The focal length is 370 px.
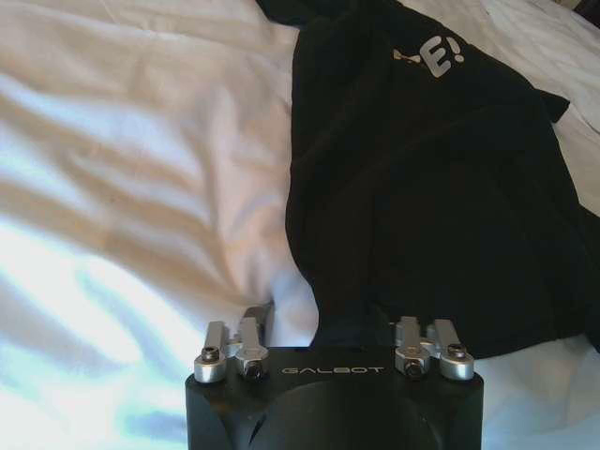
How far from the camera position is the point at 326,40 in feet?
1.21

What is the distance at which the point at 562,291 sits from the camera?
300 millimetres

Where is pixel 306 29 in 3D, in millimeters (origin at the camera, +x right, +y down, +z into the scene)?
(4, -207, 381)

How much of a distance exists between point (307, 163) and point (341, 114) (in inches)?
3.31

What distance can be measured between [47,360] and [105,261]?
0.05 meters

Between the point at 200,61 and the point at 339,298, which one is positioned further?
the point at 200,61

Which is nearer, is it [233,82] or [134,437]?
[134,437]

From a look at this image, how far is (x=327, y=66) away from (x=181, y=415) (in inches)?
12.56

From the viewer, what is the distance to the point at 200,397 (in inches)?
4.50

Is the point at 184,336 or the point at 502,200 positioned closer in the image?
the point at 184,336

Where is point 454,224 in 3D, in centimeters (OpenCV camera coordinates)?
(12.2, -0.4, 29.5)

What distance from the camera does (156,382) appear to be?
18.6 cm

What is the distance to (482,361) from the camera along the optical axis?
24.6 centimetres

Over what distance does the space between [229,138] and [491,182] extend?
10.05 inches

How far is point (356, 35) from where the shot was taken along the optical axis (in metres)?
0.40

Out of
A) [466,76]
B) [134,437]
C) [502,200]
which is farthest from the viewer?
[466,76]

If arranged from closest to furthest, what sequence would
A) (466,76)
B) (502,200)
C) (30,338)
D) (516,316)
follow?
(30,338) < (516,316) < (502,200) < (466,76)

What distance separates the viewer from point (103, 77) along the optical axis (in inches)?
9.46

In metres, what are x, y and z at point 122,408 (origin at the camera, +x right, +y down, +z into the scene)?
(-0.088, 0.088, 0.178)

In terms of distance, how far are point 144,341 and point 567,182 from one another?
1.378 ft

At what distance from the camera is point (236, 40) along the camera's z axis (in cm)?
32.3

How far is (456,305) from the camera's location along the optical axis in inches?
9.87

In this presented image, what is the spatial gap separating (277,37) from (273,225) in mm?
230
